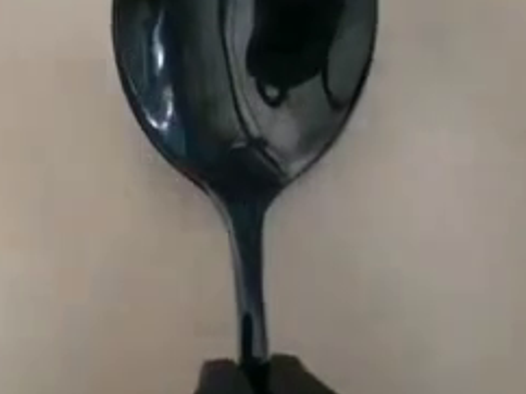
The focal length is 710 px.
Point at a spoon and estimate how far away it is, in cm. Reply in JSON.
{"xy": [246, 35], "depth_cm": 10.1}
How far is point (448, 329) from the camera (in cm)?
11.9
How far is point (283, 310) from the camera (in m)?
0.120
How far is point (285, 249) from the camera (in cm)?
12.1
